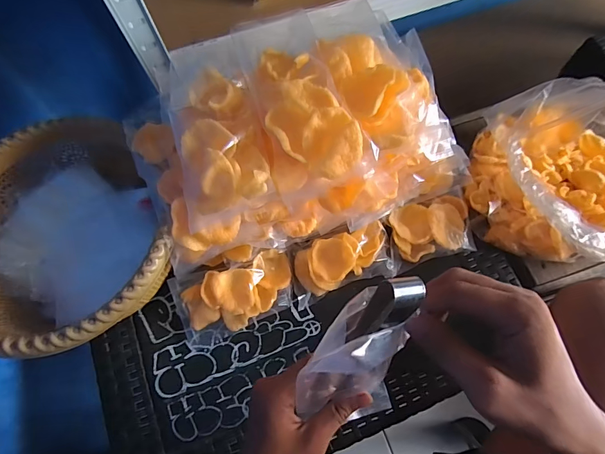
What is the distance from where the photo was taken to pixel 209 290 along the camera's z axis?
46.8cm

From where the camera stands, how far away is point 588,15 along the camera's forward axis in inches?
37.84

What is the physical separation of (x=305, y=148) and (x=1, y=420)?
491mm

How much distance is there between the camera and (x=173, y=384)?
0.460 m

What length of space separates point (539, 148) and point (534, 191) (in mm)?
117

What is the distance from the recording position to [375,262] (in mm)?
465

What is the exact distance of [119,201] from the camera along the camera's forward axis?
0.508m

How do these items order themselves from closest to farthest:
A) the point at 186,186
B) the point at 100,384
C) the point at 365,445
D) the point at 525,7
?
the point at 186,186 < the point at 100,384 < the point at 365,445 < the point at 525,7

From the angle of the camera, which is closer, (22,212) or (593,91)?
(593,91)

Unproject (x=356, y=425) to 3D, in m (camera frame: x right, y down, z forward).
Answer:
(0.062, 0.228, 0.432)

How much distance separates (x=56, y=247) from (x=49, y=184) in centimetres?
8.3

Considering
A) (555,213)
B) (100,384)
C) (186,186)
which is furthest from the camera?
(100,384)

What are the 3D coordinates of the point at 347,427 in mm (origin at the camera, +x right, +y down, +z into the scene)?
(52, 230, 432)

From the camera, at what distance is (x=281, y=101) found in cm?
34.5

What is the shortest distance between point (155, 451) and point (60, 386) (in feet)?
0.556

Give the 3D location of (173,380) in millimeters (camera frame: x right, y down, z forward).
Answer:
(-157, 187, 462)

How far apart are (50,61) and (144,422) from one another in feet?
2.484

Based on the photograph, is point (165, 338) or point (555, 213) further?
point (165, 338)

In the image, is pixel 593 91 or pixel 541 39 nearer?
pixel 593 91

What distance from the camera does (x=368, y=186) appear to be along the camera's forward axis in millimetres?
422

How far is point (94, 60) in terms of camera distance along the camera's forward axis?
898mm

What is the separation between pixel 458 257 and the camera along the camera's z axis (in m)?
0.502

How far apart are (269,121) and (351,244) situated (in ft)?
0.624
